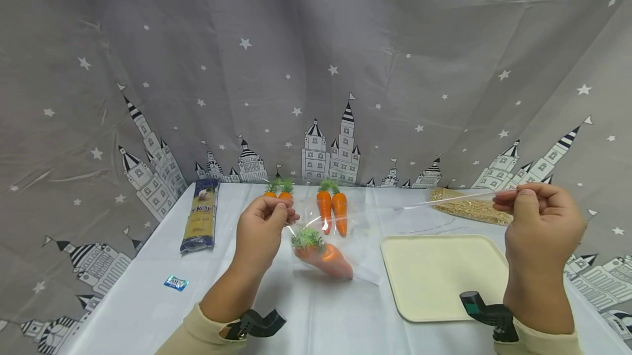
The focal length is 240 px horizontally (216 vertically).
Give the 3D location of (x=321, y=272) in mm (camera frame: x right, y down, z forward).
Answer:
(-11, 238, 535)

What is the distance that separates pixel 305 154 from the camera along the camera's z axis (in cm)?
76.2

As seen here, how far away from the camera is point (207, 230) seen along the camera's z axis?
1.934 feet

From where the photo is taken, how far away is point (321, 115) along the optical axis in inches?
25.72

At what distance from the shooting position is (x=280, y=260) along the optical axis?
55.4 centimetres

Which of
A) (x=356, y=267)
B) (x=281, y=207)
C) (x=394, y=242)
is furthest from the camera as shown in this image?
(x=394, y=242)

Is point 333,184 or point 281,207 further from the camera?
point 333,184

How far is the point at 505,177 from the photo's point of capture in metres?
0.747

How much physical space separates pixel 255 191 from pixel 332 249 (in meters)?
0.398

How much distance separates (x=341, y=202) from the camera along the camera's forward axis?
698 millimetres

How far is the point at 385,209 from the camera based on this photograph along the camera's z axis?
2.321 ft

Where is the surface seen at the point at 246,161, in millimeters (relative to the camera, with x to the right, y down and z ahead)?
(-245, -55, 728)

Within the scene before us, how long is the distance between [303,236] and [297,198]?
12.30 inches

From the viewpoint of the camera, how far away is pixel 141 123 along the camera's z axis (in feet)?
1.862

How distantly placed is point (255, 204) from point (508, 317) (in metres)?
0.398

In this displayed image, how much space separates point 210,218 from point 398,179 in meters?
0.570

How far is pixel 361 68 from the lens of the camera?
522mm

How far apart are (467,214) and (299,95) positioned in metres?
0.601

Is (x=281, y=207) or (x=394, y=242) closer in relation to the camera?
(x=281, y=207)

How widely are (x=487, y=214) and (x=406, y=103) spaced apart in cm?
42.0

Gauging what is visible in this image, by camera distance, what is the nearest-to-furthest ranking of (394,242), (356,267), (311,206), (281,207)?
1. (281,207)
2. (356,267)
3. (394,242)
4. (311,206)

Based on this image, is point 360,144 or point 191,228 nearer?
point 191,228

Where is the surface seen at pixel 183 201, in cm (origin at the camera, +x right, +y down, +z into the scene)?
(-41.3, 7.9, 69.1)
